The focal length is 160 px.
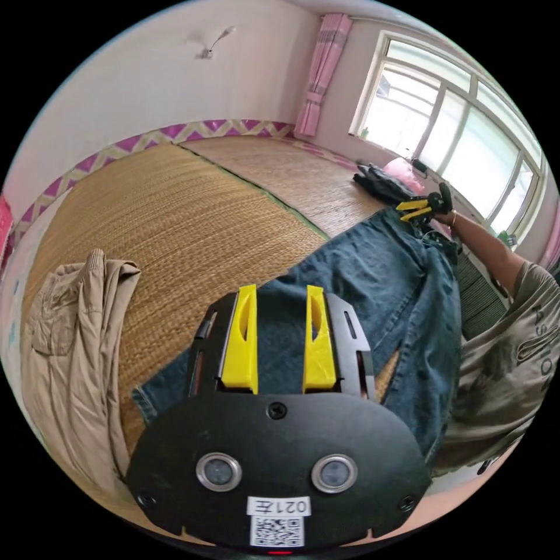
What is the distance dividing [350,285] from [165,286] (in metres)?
0.441

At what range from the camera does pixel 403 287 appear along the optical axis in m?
0.428

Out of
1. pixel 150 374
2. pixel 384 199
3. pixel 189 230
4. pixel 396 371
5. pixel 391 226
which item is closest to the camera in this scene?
pixel 150 374

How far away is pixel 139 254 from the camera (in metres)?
0.349

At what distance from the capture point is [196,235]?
0.419m

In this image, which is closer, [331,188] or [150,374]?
[150,374]

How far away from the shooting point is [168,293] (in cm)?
30.7

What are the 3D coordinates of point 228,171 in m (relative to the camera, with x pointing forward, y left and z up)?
(0.738, 0.281, 0.610)

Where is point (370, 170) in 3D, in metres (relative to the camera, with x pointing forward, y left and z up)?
(0.891, -0.632, 0.807)

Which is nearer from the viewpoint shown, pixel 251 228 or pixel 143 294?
pixel 143 294

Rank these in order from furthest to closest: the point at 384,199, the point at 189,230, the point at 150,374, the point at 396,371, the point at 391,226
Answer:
the point at 384,199 → the point at 391,226 → the point at 189,230 → the point at 396,371 → the point at 150,374

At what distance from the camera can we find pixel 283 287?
1.156ft

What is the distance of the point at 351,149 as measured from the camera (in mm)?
1741

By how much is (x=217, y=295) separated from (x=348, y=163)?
2.184 meters

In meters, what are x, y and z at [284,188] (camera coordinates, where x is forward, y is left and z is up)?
(0.698, -0.016, 0.453)

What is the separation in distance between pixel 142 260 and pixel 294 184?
0.755 meters

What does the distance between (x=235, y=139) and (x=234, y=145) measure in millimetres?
397

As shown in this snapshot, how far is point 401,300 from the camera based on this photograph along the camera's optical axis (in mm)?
393

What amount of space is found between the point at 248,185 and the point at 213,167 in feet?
1.125

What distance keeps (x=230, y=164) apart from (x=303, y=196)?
1.777ft

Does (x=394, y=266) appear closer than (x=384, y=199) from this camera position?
Yes

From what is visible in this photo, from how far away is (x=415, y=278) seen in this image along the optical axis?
1.522 feet

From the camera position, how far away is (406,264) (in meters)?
0.503
